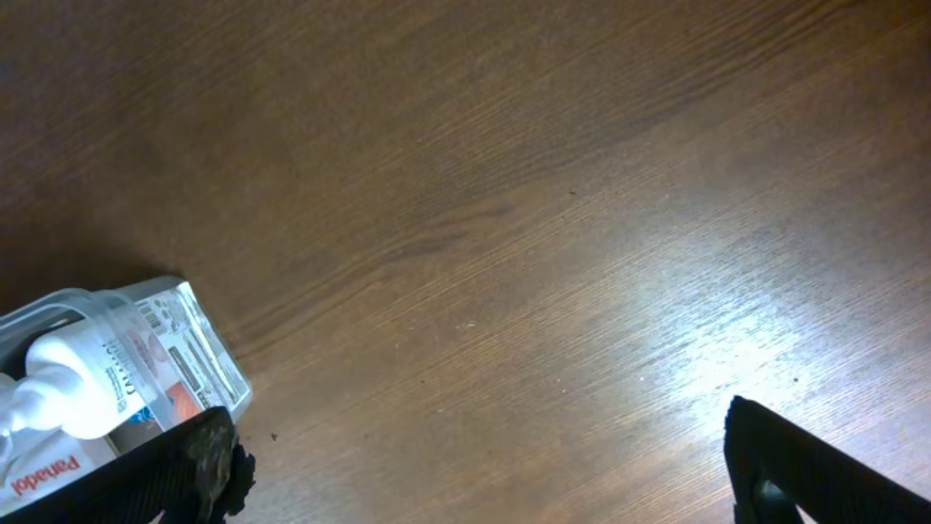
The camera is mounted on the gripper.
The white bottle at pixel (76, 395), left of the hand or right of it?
left

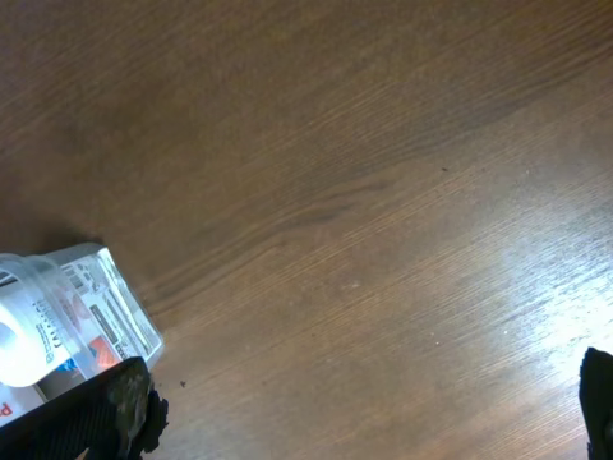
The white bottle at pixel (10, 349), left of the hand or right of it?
left

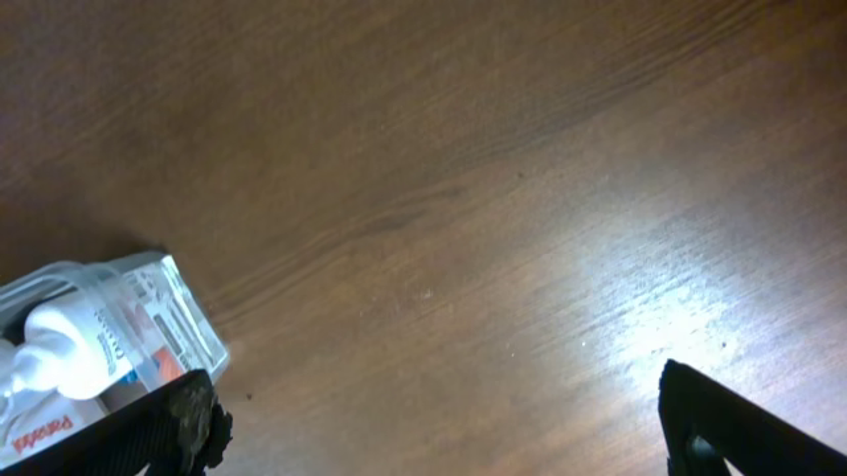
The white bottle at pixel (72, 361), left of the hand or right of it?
left

